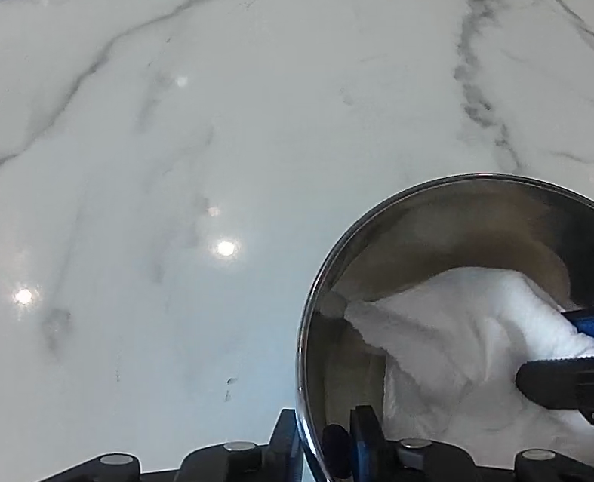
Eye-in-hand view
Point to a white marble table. (167,102)
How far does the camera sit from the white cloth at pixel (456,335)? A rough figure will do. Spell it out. One hundred sixty-three millimetres.
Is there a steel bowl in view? Yes.
